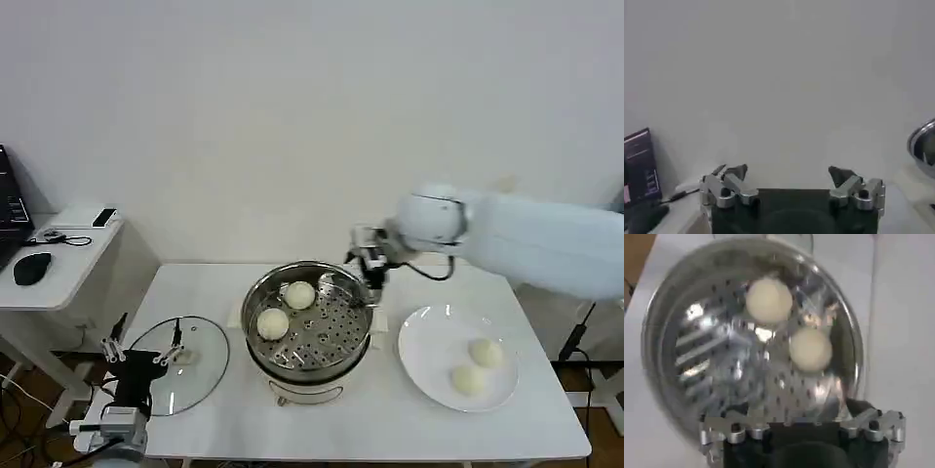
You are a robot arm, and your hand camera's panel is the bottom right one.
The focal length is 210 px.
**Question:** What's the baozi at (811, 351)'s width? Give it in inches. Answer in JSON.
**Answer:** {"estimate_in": 2.7}

